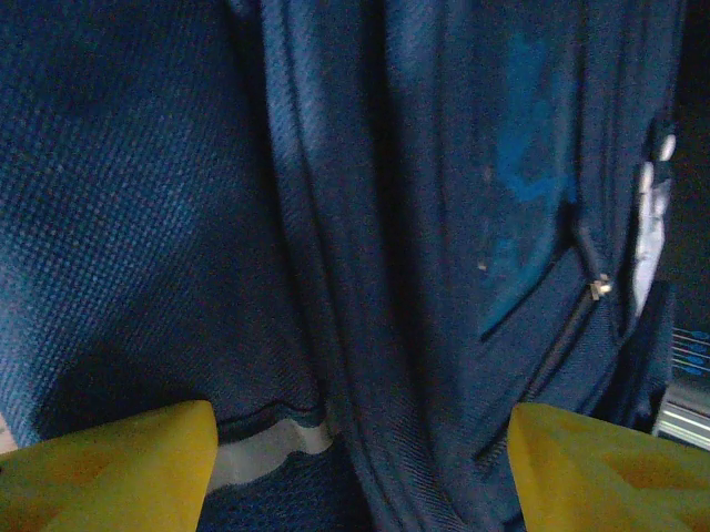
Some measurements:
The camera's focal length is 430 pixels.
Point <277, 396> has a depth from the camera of 4in.
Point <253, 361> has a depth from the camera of 4in.
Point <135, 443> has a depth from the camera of 3in.
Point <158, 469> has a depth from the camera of 3in.
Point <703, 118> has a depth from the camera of 13in.
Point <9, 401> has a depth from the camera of 3in.
